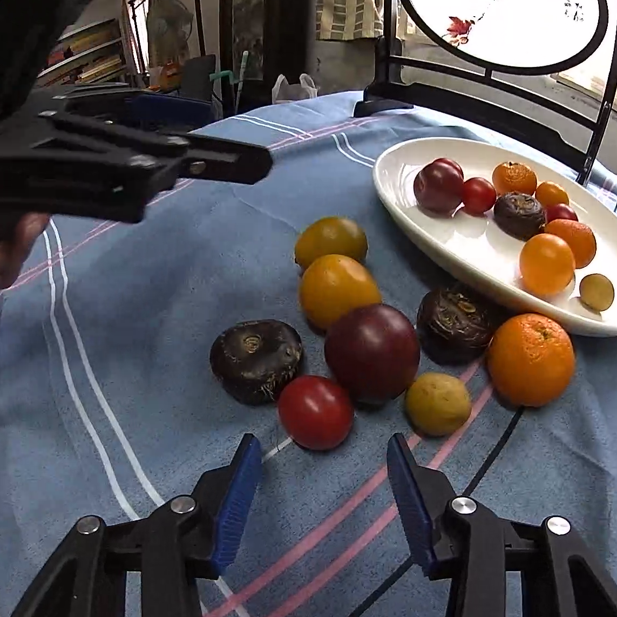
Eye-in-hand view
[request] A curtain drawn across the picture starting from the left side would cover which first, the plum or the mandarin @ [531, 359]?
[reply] The plum.
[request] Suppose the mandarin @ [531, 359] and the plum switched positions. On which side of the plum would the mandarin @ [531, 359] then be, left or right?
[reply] Left.
